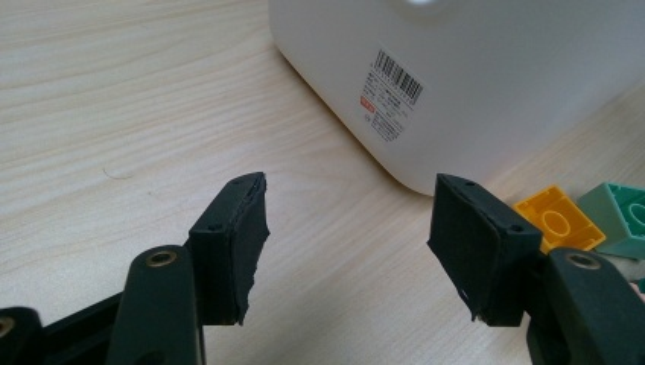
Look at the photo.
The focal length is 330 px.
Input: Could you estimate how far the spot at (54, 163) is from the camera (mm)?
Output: 151mm
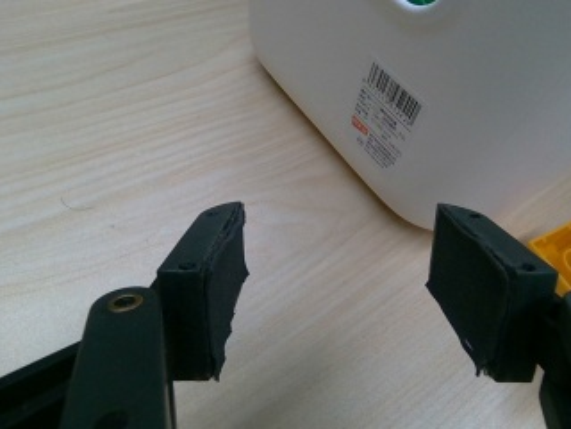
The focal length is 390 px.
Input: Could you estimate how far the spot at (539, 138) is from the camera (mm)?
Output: 114mm
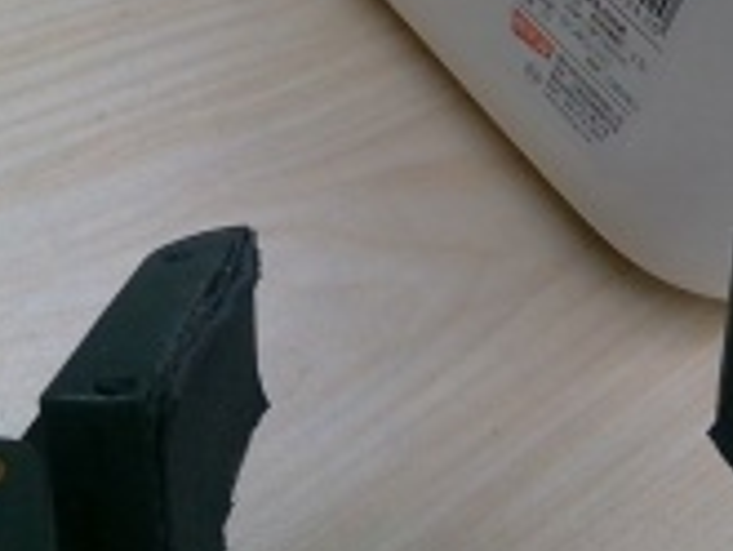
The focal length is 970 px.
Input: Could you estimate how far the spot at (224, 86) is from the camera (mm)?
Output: 186mm
